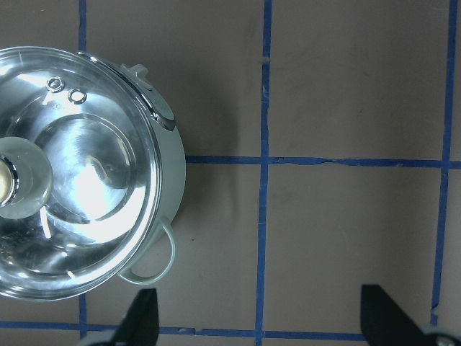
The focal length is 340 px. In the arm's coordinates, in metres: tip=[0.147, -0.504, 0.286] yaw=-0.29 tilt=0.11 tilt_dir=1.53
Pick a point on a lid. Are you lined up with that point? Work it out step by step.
Lid: pixel (65, 102)
Going straight down, the gripper lands at: (248, 215)
Gap right in the picture: about -0.192 m
Gap up in the picture: about 0.135 m
Picture right, in the arm's axes = (cos(yaw), sin(yaw)) = (cos(-0.29), sin(-0.29)) = (0.958, -0.286)
Picture up, in the arm's axes = (-sin(yaw), cos(yaw)) = (0.286, 0.958)
Move = gap right * picture right + gap up * picture up = -0.192 * (0.958, -0.286) + 0.135 * (0.286, 0.958) = (-0.145, 0.184) m
Goal = tip + move = (0.147, -0.504) + (-0.145, 0.184) = (0.002, -0.320) m
Length of the move = sqrt((-0.145)^2 + 0.184^2) = 0.234 m
Lined up (within 0.02 m)? 0.234 >= 0.02, so no
